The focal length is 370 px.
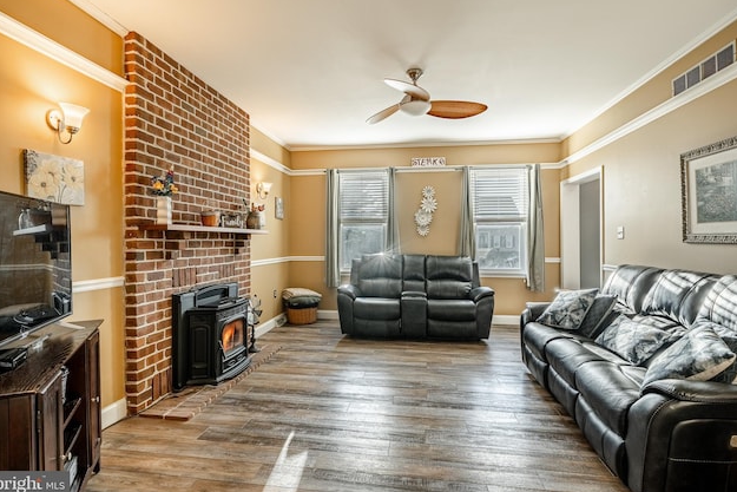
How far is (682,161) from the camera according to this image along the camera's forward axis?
306 cm

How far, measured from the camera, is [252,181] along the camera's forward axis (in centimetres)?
489

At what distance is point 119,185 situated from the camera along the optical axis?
269 centimetres

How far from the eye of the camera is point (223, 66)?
327 centimetres

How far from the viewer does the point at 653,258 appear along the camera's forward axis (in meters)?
3.47

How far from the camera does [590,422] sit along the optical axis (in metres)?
2.26

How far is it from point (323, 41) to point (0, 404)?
9.20 feet

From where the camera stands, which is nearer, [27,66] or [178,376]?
[27,66]

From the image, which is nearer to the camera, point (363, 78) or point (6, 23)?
point (6, 23)

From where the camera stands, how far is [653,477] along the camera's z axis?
1733 mm

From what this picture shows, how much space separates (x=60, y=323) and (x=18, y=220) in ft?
2.74

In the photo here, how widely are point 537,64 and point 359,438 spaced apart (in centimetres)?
333

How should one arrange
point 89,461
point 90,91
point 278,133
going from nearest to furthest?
point 89,461 < point 90,91 < point 278,133

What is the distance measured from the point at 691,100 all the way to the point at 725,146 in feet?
1.87

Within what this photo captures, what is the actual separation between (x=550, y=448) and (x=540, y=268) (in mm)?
3649

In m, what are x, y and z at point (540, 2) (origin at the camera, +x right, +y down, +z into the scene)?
(1.10, -1.55, 2.40)

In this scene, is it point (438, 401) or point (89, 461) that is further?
point (438, 401)

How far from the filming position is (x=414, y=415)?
2.77 meters

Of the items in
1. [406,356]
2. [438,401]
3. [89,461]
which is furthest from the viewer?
[406,356]

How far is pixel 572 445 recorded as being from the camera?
238cm

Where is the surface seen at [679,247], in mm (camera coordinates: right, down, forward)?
(2579, 9, 3119)

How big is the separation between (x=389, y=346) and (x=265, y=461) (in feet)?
8.54

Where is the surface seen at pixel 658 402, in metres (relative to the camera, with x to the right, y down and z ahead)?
(1.33, 0.72, 1.73)
